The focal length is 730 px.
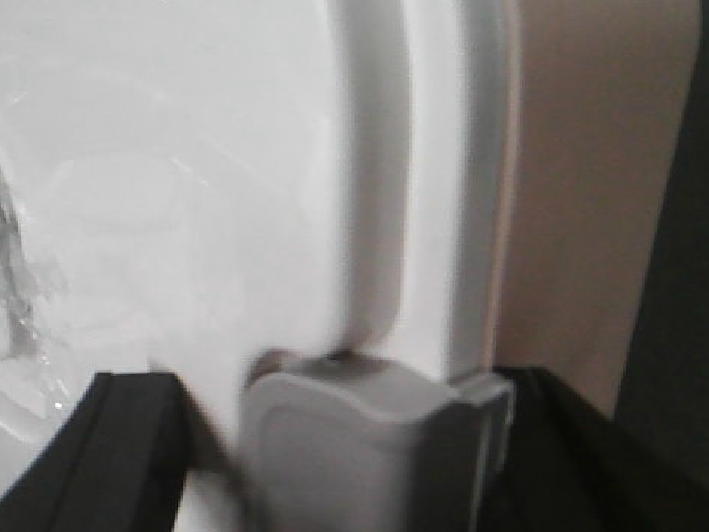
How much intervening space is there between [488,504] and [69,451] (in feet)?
0.162

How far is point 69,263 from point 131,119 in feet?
0.130

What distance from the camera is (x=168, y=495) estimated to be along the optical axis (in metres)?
0.095

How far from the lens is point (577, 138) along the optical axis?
9.1cm

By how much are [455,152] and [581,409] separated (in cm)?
3.9

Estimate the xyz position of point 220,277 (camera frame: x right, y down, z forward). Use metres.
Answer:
(-0.018, 0.002, 0.097)

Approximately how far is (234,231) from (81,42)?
0.117 ft

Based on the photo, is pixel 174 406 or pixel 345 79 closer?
pixel 345 79

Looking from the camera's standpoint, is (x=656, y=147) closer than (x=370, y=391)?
No

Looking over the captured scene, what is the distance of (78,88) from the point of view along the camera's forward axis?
104 mm

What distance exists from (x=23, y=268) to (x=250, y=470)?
0.070 m

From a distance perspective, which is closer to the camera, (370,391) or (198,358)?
(370,391)

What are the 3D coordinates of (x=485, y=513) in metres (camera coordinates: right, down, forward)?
(0.015, 0.029, 0.090)

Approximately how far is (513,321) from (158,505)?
0.049 meters

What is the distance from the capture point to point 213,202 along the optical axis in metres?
0.094

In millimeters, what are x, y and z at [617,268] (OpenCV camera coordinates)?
(41, 0, 117)

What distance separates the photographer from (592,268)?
10.9cm

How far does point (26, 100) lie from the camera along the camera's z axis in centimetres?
11.5

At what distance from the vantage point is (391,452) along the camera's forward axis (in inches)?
3.14

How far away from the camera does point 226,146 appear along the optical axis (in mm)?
88

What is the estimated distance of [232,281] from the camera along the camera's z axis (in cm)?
9.6
